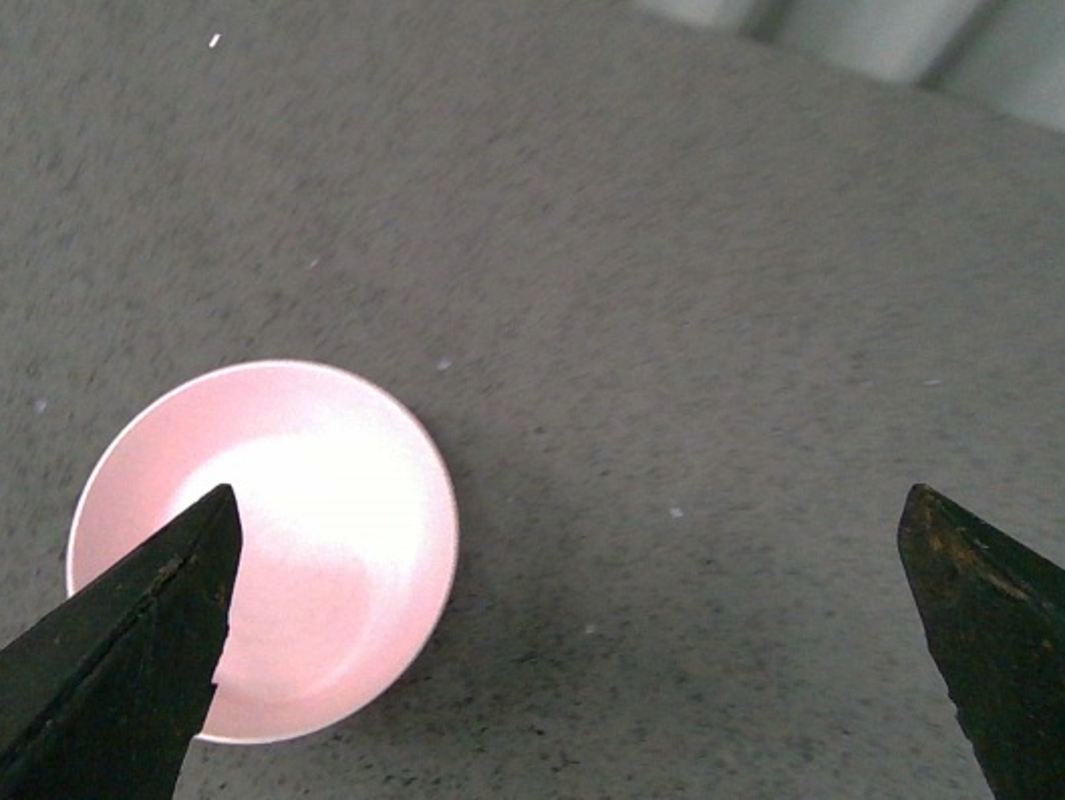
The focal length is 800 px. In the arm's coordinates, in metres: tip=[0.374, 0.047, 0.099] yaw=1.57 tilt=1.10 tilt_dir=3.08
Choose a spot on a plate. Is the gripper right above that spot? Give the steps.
Plate: at (335, 472)
Spot straight below the gripper: (432, 716)
Error right in the image ≈ -0.042 m
Error up in the image ≈ 0.083 m
Image right, in the arm's axes = (cos(yaw), sin(yaw)) = (cos(1.57), sin(1.57)) = (0.001, 1.000)
Image up, in the arm's axes = (-sin(yaw), cos(yaw)) = (-1.000, 0.001)
Move = error right * image right + error up * image up = -0.042 * (0.001, 1.000) + 0.083 * (-1.000, 0.001) = (-0.083, -0.042) m
Target = tip + move = (0.374, 0.047) + (-0.083, -0.042) = (0.291, 0.005) m
Distance to move = sqrt((-0.083)^2 + (-0.042)^2) = 0.093 m
Lined up (within 0.02 m)? 0.093 >= 0.02, so no
